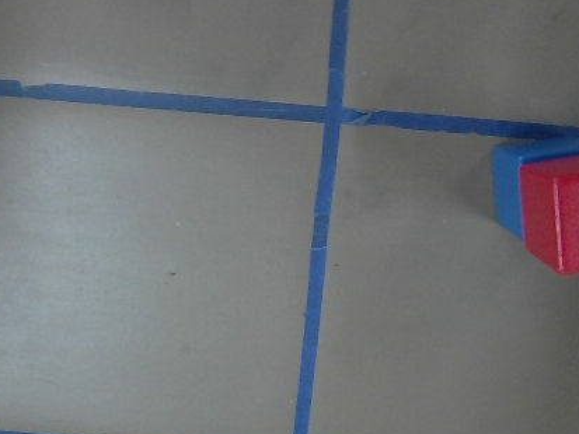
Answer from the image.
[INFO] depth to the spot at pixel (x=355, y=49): 39.0 centimeters.
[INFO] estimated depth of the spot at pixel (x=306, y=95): 39.6 centimeters.
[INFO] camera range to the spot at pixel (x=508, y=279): 41.9 centimeters.
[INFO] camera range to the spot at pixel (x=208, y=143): 40.2 centimeters.
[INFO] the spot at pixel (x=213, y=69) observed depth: 39.3 centimeters.
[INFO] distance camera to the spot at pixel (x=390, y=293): 42.1 centimeters.
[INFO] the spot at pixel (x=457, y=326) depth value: 42.5 centimeters.
